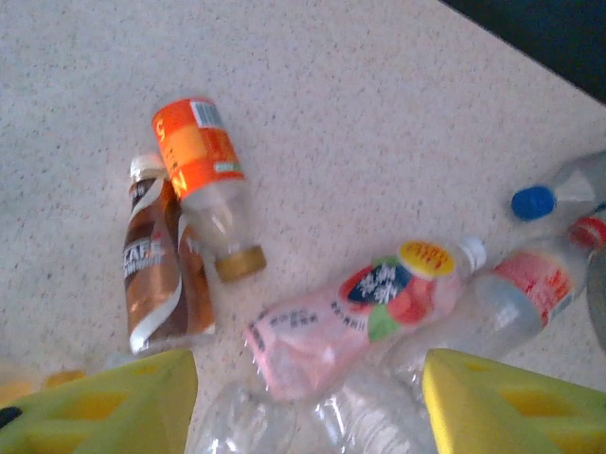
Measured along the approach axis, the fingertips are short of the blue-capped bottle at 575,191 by 25.4 cm.
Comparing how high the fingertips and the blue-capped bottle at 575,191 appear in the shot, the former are lower.
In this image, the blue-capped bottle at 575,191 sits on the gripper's right.
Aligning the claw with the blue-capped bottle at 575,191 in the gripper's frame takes 24.8 cm to the right and 4.5 cm down.
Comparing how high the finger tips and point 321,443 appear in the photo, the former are higher.
